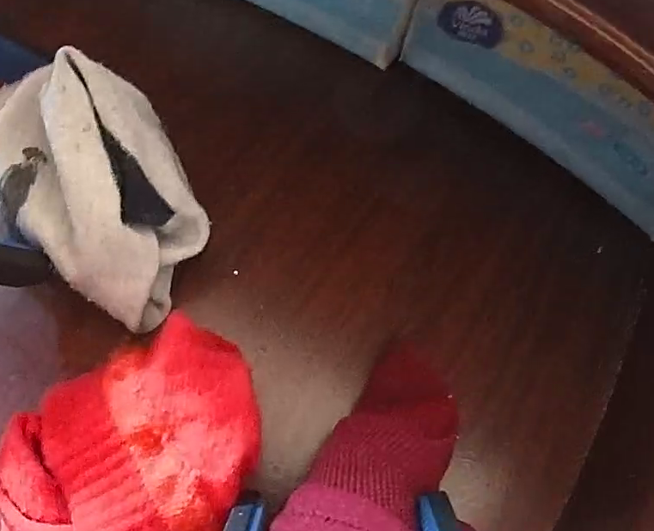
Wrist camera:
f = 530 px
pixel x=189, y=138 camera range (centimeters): 15.5
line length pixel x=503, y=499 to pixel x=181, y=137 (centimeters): 13.9
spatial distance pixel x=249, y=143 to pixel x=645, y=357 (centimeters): 13.9
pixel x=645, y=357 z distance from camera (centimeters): 14.2
